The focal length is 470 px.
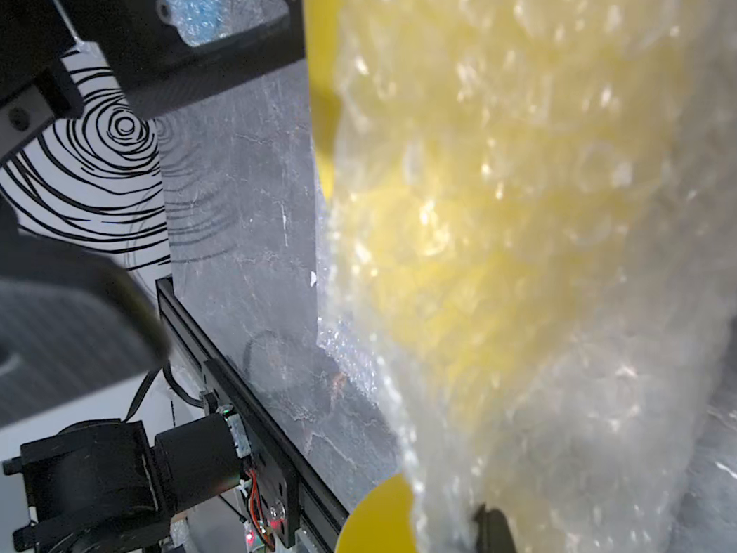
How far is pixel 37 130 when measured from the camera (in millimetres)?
156

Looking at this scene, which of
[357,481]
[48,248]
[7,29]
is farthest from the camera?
[357,481]

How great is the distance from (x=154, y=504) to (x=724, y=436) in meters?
0.406

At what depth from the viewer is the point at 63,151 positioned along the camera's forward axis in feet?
2.001

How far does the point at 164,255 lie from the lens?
2.260ft

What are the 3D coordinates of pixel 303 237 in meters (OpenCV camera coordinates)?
(-0.036, -0.023, 0.302)

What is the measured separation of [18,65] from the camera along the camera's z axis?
5.71 inches

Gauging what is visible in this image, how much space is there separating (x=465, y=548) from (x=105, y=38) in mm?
151

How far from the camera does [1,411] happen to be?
7.2 cm

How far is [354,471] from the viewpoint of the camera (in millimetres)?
295

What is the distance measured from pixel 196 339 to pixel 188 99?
45.4 centimetres

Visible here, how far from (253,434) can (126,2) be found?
1.107 ft

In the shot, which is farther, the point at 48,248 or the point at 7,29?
the point at 7,29

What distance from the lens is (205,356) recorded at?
1.799 feet

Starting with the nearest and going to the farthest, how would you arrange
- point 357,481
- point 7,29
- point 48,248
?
point 48,248 → point 7,29 → point 357,481

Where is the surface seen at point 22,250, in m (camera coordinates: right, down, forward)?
(-0.035, -0.003, 0.058)

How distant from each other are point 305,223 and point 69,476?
0.248m

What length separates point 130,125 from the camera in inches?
24.92

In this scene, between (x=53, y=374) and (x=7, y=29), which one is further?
(x=7, y=29)

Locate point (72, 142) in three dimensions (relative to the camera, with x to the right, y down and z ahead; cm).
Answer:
(-32.2, -14.2, 61.1)

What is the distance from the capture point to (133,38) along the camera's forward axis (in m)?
0.144

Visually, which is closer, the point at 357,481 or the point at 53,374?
the point at 53,374

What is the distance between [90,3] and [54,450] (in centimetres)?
34.3
